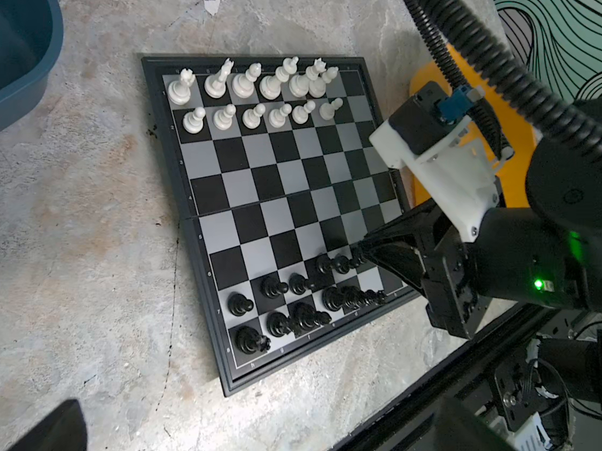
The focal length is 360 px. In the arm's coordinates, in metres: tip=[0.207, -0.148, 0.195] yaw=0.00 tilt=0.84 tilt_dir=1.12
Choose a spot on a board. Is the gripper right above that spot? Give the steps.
Board: pixel (282, 194)
Where the gripper would land: (137, 351)
Error right in the image ≈ 0.110 m
Error up in the image ≈ 0.119 m
Image right, in the arm's axes = (cos(yaw), sin(yaw)) = (cos(0.00), sin(0.00)) = (1.000, 0.000)
Image up, in the arm's axes = (-sin(yaw), cos(yaw)) = (0.000, 1.000)
Move = error right × image right + error up × image up = 0.110 × (1.000, 0.000) + 0.119 × (0.000, 1.000) = (0.110, 0.119) m
New position = tip + move = (0.207, -0.148) + (0.110, 0.119) = (0.317, -0.029) m
Length of the move = √(0.110² + 0.119²) = 0.162 m
Lined up (within 0.02 m)? 0.162 ≥ 0.02, so no
